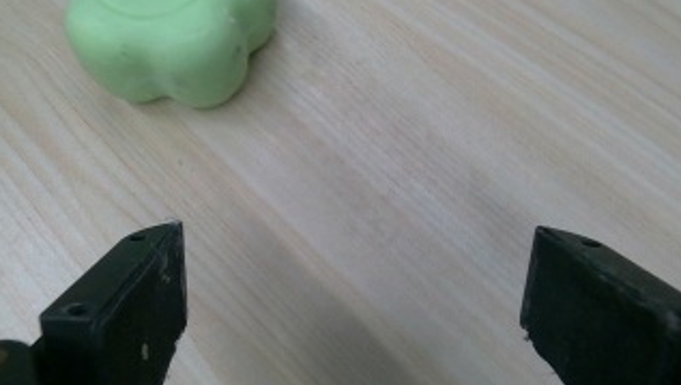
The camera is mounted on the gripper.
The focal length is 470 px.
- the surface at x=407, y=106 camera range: 6.3 inches.
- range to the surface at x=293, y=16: 6.7 inches.
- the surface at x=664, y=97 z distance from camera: 6.4 inches.
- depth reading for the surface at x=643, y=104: 6.4 inches.
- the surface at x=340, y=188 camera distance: 5.9 inches.
